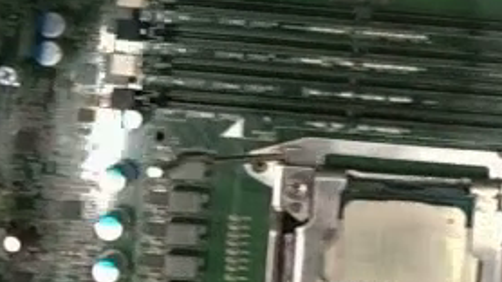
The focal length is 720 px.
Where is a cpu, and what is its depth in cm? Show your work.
Location: (407, 248)
Opposite edges: (325, 258), (472, 278)
Apparent size = sqrt((472 - 325)**2 + (278 - 258)**2) = 148 px
Actual size ~ 4.8 cm
Depth = focal length * actual size / apparent size = 720 * 4.8 / 148 = 23.4 cm
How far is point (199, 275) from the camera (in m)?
0.23
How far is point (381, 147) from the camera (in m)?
0.23
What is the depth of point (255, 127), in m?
0.23
